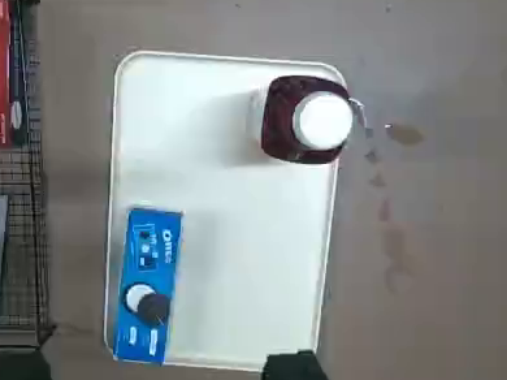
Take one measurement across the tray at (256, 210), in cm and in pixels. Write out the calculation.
True size ≈ 38.5 cm
Edge pixels: (209, 366), (231, 57)
Size in the image = √((231 - 209)² + (366 - 57)²) = 310 px
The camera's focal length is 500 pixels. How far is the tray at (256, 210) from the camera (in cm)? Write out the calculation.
Distance from the camera = focal length × true size / size in the image = 500 × 38.5 / 310 = 62.1 cm
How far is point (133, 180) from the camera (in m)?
0.612
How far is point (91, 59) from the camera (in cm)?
58.9
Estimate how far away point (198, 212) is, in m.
0.616
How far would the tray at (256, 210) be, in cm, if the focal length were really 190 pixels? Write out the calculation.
Distance from the camera = focal length × true size / size in the image = 190 × 38.5 / 310 = 23.6 cm
